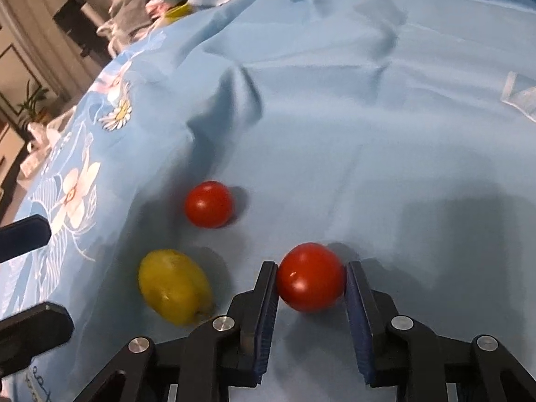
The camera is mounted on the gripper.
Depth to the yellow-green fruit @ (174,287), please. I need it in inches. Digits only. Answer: 5
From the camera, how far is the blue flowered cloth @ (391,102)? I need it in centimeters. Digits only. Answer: 17
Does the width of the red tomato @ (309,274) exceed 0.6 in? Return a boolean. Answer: True
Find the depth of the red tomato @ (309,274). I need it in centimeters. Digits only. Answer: 11
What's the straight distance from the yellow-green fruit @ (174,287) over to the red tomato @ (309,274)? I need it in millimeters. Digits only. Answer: 63
